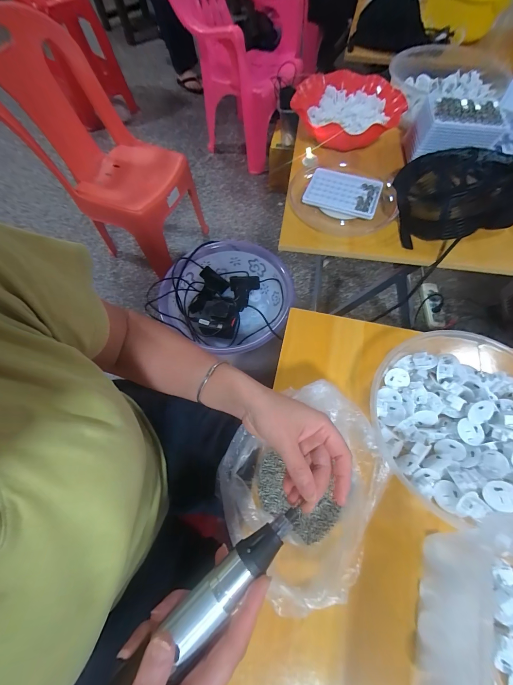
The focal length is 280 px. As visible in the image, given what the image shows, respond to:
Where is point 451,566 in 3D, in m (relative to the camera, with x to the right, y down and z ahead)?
(0.210, 0.241, 0.306)

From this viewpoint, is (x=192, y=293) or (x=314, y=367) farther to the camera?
(x=192, y=293)

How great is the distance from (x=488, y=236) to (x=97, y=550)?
0.737 metres

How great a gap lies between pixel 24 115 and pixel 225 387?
59.36 inches

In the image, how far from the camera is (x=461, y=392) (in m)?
0.385

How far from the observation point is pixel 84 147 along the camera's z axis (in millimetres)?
1305

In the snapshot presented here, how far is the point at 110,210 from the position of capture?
44.01 inches

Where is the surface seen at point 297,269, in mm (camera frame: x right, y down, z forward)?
(179, -316, 1238)

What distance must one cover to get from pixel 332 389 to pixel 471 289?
1.214m

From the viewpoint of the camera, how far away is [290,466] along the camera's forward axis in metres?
0.259

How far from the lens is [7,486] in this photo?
18.8 centimetres

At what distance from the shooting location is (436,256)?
50.5 centimetres

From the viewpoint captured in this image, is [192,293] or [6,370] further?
[192,293]

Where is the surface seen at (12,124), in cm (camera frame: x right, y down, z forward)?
(-86.6, -77.3, 101.0)

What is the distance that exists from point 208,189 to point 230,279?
115.9 centimetres

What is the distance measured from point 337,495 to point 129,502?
0.589 feet

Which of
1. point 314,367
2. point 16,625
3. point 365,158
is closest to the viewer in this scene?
point 16,625

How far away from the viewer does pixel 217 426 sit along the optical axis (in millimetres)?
424

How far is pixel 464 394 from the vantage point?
1.286 feet

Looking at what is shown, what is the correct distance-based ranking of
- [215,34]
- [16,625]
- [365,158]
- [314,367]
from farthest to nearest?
1. [215,34]
2. [365,158]
3. [314,367]
4. [16,625]

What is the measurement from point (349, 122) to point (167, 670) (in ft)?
3.052

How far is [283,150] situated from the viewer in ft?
4.777

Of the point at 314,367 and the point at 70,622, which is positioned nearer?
the point at 70,622
